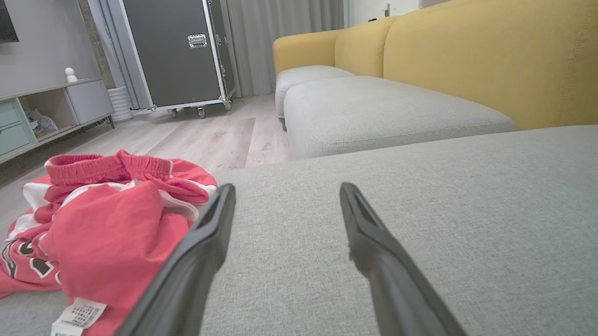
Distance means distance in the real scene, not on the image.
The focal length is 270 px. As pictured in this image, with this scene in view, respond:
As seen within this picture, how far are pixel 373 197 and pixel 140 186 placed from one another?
24.6 centimetres

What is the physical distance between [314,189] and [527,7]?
81.8 centimetres

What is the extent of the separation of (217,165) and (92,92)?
1.771m

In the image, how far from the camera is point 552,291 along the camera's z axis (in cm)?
19.5

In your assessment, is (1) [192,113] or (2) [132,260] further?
(1) [192,113]

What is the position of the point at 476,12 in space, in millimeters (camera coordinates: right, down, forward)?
(586, -515, 886)

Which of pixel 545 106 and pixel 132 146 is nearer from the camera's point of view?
pixel 545 106

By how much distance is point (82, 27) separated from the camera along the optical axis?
269.0 cm

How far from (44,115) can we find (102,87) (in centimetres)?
59.7

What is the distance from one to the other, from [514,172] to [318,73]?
71.49 inches

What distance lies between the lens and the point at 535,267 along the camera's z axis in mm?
214

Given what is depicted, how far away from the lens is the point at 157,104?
250.8 centimetres

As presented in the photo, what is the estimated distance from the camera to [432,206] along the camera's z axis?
294 millimetres

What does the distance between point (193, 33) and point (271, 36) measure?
1.338 meters

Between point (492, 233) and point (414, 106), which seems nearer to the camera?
point (492, 233)

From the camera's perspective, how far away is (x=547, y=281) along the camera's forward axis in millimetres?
202

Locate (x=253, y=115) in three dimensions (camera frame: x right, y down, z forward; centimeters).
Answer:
(-43.7, -50.6, 254.4)

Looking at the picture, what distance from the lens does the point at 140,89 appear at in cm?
334.9

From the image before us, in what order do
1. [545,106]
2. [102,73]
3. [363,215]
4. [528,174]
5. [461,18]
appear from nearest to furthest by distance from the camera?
[363,215]
[528,174]
[545,106]
[461,18]
[102,73]

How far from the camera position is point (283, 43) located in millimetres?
2725

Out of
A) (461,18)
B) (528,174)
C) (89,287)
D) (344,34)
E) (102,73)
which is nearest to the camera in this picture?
(89,287)

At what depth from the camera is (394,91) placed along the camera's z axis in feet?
3.315

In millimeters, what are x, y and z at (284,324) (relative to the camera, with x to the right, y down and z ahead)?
(-11, 114, 191)
